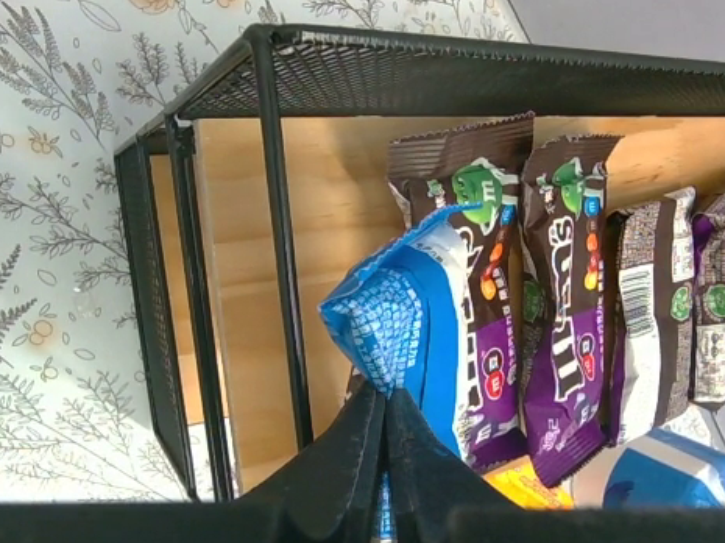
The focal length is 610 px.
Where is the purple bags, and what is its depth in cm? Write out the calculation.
Location: (565, 334)
Endpoints: (557, 484), (572, 138)
Apparent size = √((572 − 557)² + (484 − 138)²) = 346 px
True size ≈ 13.6 cm
Depth = focal length × true size / apparent size = 610 × 13.6 / 346 = 24.0 cm
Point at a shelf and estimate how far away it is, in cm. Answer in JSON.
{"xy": [239, 287], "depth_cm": 19.6}
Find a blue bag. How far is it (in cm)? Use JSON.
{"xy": [403, 311], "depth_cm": 13.3}
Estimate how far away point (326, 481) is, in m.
0.09
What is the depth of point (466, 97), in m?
0.18
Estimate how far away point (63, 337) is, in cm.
32.4
